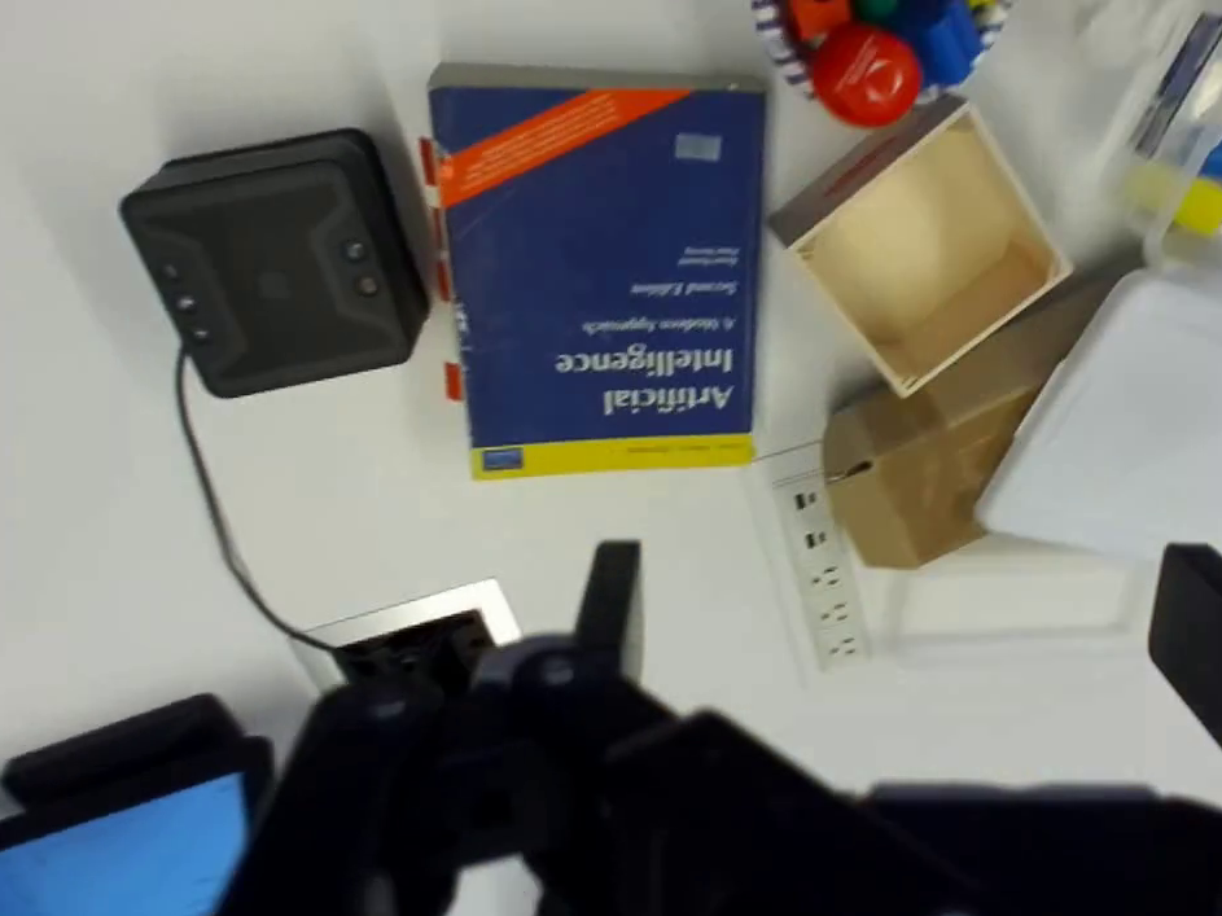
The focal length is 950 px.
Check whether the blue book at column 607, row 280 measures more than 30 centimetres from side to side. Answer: No.
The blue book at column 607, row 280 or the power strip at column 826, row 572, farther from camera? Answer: The power strip.
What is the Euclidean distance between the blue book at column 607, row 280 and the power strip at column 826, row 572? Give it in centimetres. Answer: 31.1 centimetres.
